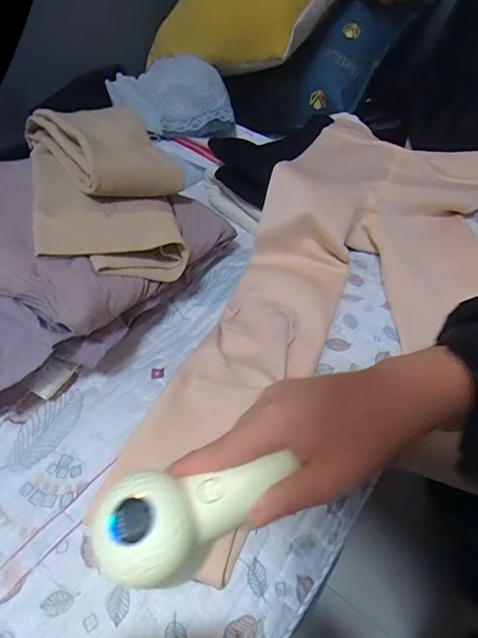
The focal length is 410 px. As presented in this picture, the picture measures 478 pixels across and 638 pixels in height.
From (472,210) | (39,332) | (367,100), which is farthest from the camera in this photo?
(367,100)

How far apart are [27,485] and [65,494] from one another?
3.4 cm

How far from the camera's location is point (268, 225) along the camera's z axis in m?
0.486

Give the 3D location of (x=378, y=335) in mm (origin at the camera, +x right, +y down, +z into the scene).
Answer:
(140, 16, 415)

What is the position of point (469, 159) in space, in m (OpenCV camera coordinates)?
(0.337, -0.233, 0.605)

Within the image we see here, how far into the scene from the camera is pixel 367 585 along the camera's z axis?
613 mm

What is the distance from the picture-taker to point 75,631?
248mm

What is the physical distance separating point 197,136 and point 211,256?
0.311 metres

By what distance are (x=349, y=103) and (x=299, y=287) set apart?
1.386 ft

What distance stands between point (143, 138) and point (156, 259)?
17.2 centimetres

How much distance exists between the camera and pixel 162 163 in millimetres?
461

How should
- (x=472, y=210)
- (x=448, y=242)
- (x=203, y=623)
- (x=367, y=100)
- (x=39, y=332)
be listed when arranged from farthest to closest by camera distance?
1. (x=367, y=100)
2. (x=472, y=210)
3. (x=448, y=242)
4. (x=39, y=332)
5. (x=203, y=623)

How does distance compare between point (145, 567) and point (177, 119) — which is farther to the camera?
point (177, 119)

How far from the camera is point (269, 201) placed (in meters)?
0.483

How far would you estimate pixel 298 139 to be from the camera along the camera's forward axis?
2.301ft

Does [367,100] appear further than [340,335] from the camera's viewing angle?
Yes

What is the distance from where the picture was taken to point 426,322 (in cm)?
42.7

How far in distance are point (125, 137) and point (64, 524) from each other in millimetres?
396

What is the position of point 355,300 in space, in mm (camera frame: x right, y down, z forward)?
(126, -20, 447)

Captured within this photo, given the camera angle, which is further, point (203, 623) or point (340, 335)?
point (340, 335)

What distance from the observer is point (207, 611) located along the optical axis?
0.836ft

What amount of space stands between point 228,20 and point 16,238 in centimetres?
80.5

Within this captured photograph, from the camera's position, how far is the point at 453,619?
58.9cm
